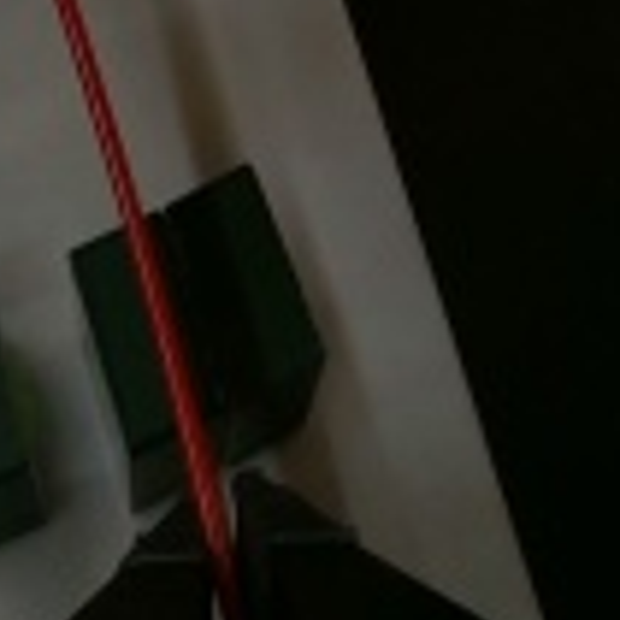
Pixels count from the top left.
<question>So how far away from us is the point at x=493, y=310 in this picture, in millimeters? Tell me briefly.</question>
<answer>Seen from the camera, the point at x=493, y=310 lies at a depth of 229 mm.</answer>
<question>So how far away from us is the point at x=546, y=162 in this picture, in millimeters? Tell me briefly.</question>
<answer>Seen from the camera, the point at x=546, y=162 lies at a depth of 244 mm.</answer>
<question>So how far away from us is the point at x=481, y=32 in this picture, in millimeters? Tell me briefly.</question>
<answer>Seen from the camera, the point at x=481, y=32 lies at a depth of 255 mm.</answer>
